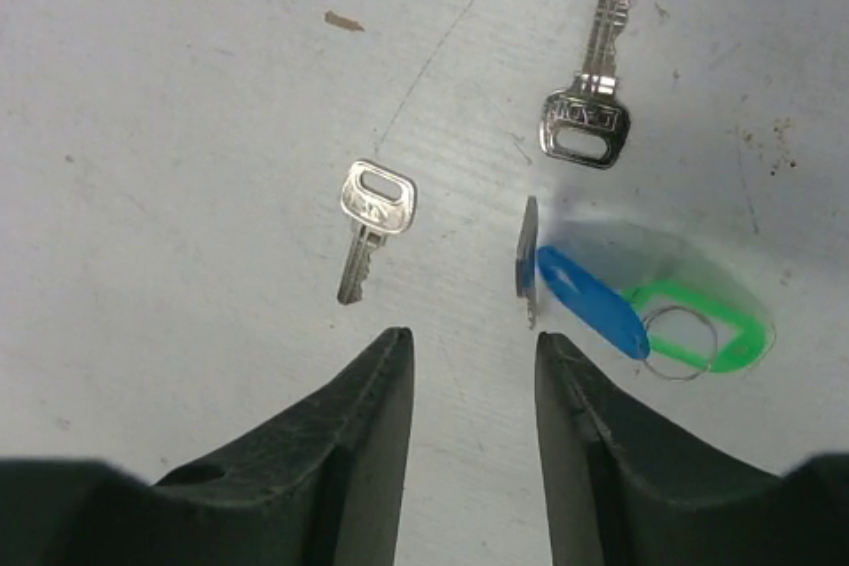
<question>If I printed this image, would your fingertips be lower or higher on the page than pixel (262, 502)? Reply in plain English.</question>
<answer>The fingertips are higher in the image.</answer>
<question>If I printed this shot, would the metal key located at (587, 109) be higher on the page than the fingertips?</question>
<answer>Yes.</answer>
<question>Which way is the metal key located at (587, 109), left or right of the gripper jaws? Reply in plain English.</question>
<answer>Right for the metal key located at (587, 109).</answer>
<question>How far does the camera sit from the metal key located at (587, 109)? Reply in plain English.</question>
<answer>It's roughly 19.3 centimetres from the lens.</answer>
